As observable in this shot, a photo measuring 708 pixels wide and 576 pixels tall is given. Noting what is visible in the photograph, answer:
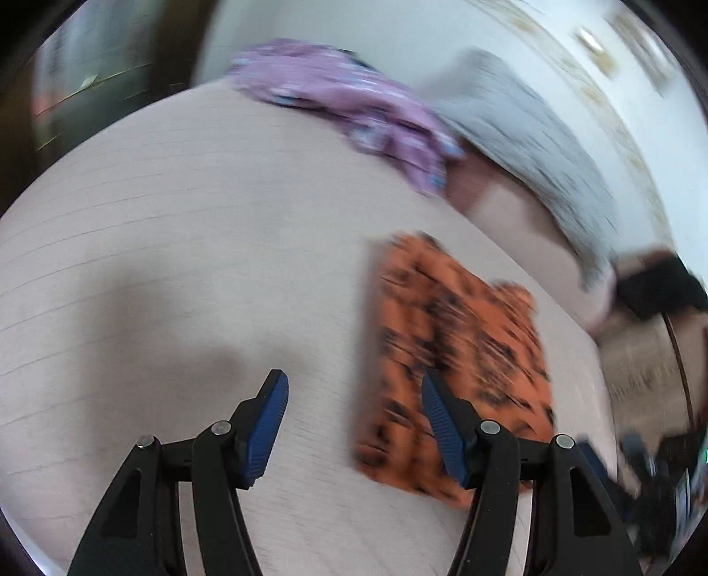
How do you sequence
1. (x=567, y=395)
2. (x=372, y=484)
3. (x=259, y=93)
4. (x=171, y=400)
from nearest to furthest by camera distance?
(x=171, y=400)
(x=372, y=484)
(x=259, y=93)
(x=567, y=395)

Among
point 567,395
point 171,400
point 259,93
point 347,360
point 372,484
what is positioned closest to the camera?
point 171,400

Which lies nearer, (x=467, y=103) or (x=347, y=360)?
(x=347, y=360)

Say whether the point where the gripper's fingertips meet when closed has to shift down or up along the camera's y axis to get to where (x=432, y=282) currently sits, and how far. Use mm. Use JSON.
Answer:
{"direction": "up", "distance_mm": 56}

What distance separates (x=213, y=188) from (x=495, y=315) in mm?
320

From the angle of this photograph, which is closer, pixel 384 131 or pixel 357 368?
pixel 357 368

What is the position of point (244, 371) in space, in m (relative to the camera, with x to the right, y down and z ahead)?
(-0.075, 0.046, 0.173)

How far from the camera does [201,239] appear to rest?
20.4 centimetres

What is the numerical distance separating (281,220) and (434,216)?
275 mm

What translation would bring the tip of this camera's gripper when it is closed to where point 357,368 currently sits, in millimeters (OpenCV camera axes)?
(4, 17, 88)

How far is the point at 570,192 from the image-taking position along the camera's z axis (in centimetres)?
39.9

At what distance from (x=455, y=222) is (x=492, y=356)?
0.327 metres

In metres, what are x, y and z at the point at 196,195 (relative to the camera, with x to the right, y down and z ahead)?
(-0.155, -0.108, 0.222)

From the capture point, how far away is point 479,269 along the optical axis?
16.52 inches

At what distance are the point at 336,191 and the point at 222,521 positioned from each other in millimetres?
342

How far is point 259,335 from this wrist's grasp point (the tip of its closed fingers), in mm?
93

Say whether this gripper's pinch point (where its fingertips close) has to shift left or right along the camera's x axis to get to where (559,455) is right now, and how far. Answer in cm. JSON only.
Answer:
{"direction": "right", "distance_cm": 6.2}

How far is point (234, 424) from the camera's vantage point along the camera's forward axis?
0.075m

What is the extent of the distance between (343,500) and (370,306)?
0.171 m

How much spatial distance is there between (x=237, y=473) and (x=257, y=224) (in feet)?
0.742

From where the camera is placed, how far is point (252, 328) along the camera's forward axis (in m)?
0.191

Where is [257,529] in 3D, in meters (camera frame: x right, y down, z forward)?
(-0.061, 0.143, 0.120)

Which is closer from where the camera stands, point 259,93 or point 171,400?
point 171,400

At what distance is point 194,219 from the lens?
8.25 inches

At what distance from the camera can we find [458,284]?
255 millimetres

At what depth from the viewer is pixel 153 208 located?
19.2 cm

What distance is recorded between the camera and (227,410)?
15.4 centimetres
